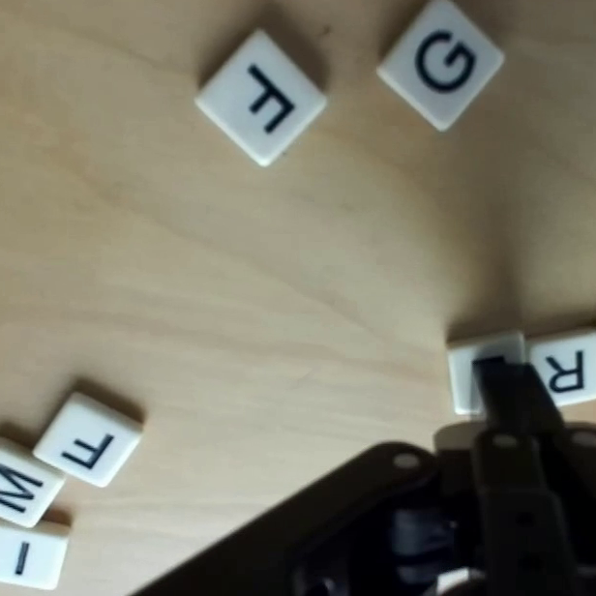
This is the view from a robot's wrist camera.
The white tile seen at column 442, row 61 is roughly 19 mm across.
